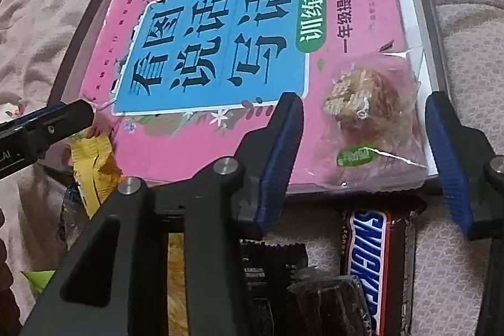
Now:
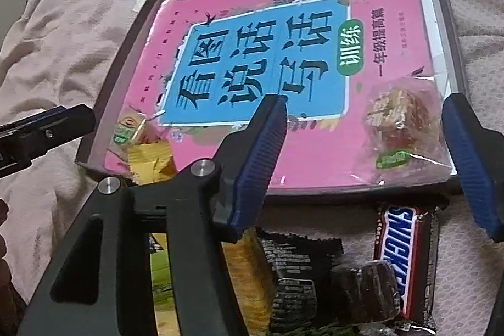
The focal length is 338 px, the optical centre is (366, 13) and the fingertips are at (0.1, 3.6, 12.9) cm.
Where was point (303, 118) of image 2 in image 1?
[258, 104]
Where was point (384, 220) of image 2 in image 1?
[349, 227]
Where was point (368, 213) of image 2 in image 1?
[330, 216]
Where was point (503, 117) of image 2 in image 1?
[490, 100]
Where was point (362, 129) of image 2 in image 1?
[321, 117]
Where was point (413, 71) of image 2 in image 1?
[382, 46]
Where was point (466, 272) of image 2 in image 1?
[450, 285]
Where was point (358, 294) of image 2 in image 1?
[318, 320]
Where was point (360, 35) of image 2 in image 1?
[323, 6]
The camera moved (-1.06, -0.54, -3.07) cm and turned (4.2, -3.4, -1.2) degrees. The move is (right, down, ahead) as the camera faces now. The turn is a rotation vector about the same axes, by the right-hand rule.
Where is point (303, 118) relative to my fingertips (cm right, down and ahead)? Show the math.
Match in image 1: (258, 104)
Lens distortion: too large to triangulate
Depth ≈ 20.9 cm
Right of the camera ≈ -4.1 cm
Down from the camera ≈ 6.8 cm
Offset = (right, down, depth) - fingertips = (-4.1, 6.8, 20.9) - (0.1, 3.6, 12.9) = (-4.2, 3.2, 8.0) cm
If I closed now, would that point be between the fingertips? no
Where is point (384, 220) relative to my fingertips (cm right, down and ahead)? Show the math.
Match in image 1: (349, 227)
Lens distortion: large, but it has little effect on this depth
Without the rotation = (349, 227) rotated by (-4.2, 3.4, 1.2) degrees = (364, 263)
Parallax in y = 263 - 220 = 43 px
Pixels from centre = 263 - 13 = 250 px
Depth = (focal length · move down - pixels from centre · move ahead) / parallax = (338 · (-0.54) - 250 · (-3.07)) / 43 = (-182.52 - (-767.5)) / 43 = 584.98 / 43 = 13.6 cm
Right of the camera ≈ 0.8 cm
Down from the camera ≈ 9.6 cm
Offset = (right, down, depth) - fingertips = (0.8, 9.6, 13.6) - (0.1, 3.6, 12.9) = (0.7, 6.0, 0.7) cm
If I closed now, would that point be between the fingertips? no
